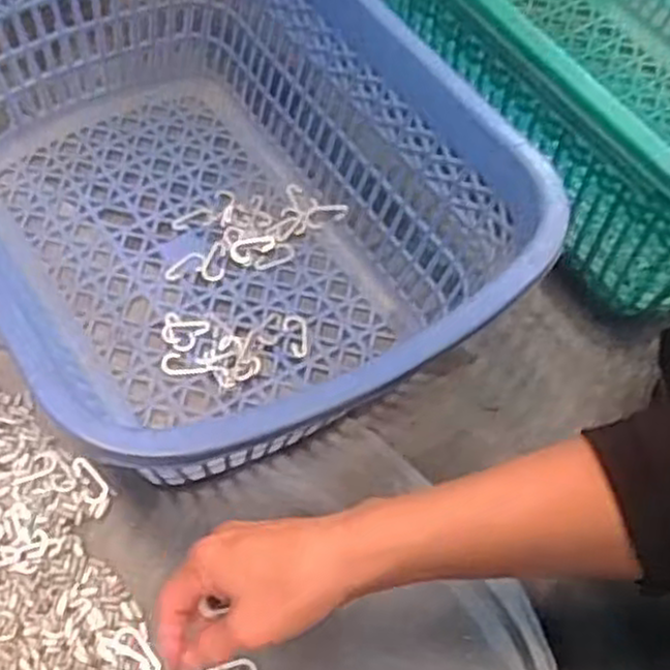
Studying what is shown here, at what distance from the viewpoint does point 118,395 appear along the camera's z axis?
56.2 cm

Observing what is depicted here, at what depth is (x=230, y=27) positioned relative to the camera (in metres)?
0.707

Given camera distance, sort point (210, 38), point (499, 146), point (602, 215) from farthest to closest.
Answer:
point (210, 38) → point (602, 215) → point (499, 146)

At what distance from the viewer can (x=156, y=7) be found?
695 millimetres

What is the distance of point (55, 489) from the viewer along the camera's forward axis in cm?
50.6

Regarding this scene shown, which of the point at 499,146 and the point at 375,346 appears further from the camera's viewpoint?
the point at 375,346

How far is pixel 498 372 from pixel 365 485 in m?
0.156

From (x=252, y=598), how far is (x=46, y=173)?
460 mm

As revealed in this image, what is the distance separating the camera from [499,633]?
1.514ft

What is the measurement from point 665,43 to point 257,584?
0.688 metres

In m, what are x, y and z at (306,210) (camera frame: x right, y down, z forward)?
(-0.029, -0.101, 0.676)

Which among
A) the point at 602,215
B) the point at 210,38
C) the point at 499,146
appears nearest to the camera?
the point at 499,146

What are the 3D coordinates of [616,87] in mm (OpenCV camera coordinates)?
(251, -222, 800)

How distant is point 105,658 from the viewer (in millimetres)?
459

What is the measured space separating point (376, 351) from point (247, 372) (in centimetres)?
10.5

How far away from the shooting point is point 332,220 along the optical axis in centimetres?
67.0

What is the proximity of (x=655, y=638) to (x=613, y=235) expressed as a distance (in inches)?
10.96

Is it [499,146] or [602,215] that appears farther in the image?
[602,215]

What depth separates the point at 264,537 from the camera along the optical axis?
366mm

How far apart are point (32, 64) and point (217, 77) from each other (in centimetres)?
16.8

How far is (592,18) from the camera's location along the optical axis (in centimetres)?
84.0

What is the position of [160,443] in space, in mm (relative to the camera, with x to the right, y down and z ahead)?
(-88, 55, 379)
